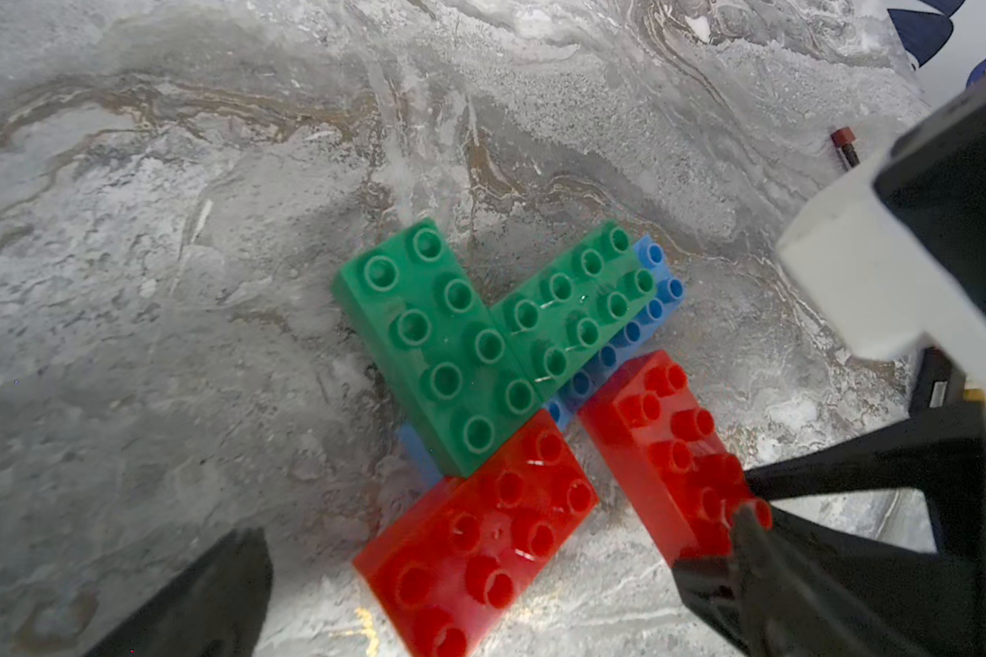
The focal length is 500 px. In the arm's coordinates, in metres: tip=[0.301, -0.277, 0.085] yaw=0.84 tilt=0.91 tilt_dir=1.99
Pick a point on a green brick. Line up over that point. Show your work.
Green brick: at (421, 318)
Going straight down, the gripper lands at: (434, 536)
Gap right in the image ≈ -0.009 m
Gap up in the image ≈ 0.051 m
Image right, in the arm's axes = (cos(yaw), sin(yaw)) = (cos(0.84), sin(0.84)) = (0.667, 0.745)
Image up, in the arm's axes = (-sin(yaw), cos(yaw)) = (-0.745, 0.667)
Move = gap right × image right + gap up × image up = -0.009 × (0.667, 0.745) + 0.051 × (-0.745, 0.667) = (-0.044, 0.027) m
New position = tip + move = (0.301, -0.277) + (-0.044, 0.027) = (0.257, -0.250) m
Distance to move = √((-0.044)² + 0.027²) = 0.052 m
Already lined up (within 0.02 m)? 0.052 ≥ 0.02, so no
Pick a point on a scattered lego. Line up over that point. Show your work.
Scattered lego: at (648, 423)
Going straight down, the gripper lands at: (434, 536)
Gap right in the image ≈ 0.069 m
Gap up in the image ≈ 0.027 m
Image right, in the arm's axes = (cos(yaw), sin(yaw)) = (cos(0.84), sin(0.84)) = (0.667, 0.745)
Image up, in the arm's axes = (-sin(yaw), cos(yaw)) = (-0.745, 0.667)
Move = gap right × image right + gap up × image up = 0.069 × (0.667, 0.745) + 0.027 × (-0.745, 0.667) = (0.026, 0.069) m
New position = tip + move = (0.301, -0.277) + (0.026, 0.069) = (0.327, -0.208) m
Distance to move = √(0.026² + 0.069²) = 0.074 m
Already lined up (within 0.02 m)? 0.074 ≥ 0.02, so no
